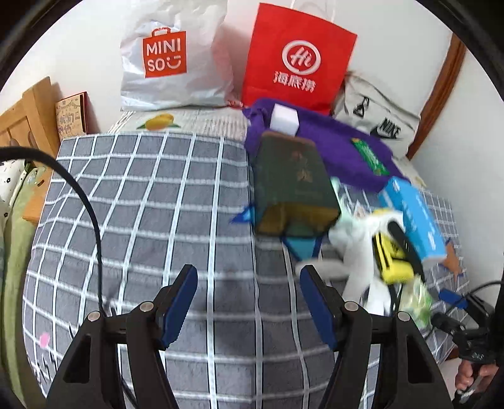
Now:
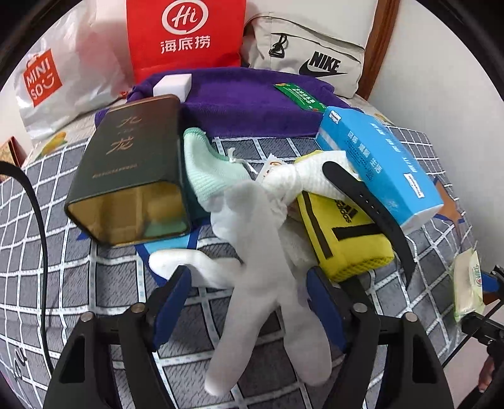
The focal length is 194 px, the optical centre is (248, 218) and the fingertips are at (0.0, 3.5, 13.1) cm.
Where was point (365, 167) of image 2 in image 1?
[408, 224]
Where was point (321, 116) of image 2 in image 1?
[386, 182]
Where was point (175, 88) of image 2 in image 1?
[290, 124]
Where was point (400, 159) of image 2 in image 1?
[428, 223]
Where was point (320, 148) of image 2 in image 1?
[381, 203]
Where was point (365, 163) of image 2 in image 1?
[408, 222]
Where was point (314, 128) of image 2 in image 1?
[380, 189]
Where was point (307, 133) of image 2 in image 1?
[374, 191]
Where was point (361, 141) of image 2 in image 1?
[408, 208]
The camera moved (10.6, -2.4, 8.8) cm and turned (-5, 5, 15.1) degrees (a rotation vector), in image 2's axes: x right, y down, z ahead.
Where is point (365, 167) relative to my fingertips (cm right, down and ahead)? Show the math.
Same point in image 1: (408, 224)
Lens distortion: too large to triangulate
Estimated depth: about 15.2 cm
Right of the camera: about 11.0 cm
Down from the camera: about -4.8 cm
Offset = (right, down, depth) - fingertips = (11.0, -4.8, 15.2) - (0.0, 3.5, 13.1) = (11.0, -8.3, 2.1) cm
If I closed now, would that point be between the fingertips? no
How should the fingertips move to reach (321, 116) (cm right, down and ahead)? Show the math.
Same point in image 1: (386, 182)
Lens distortion: too large to triangulate
Estimated depth: about 20.1 cm
Right of the camera: about 8.9 cm
Down from the camera: about -12.5 cm
Offset = (right, down, depth) - fingertips = (8.9, -12.5, 20.1) - (0.0, 3.5, 13.1) = (8.9, -16.0, 7.0) cm
If I closed now, would that point be between the fingertips? no
